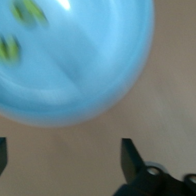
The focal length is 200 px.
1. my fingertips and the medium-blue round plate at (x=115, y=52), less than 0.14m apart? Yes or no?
Yes
